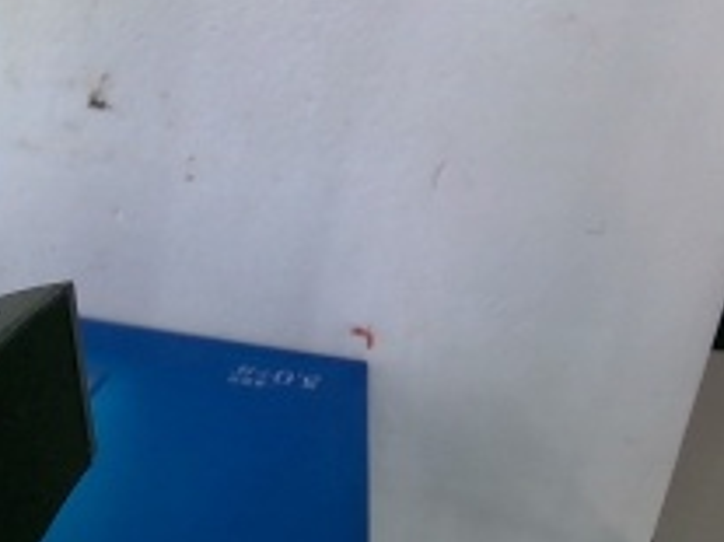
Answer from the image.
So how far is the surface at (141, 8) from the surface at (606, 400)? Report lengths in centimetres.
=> 24.2 centimetres.
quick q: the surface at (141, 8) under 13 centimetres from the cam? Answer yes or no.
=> No.
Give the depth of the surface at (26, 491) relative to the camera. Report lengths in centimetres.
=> 8.2 centimetres.
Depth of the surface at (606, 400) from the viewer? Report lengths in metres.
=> 0.322 metres.
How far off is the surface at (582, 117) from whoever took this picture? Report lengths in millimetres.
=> 288 millimetres.
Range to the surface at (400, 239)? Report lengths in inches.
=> 11.9 inches.
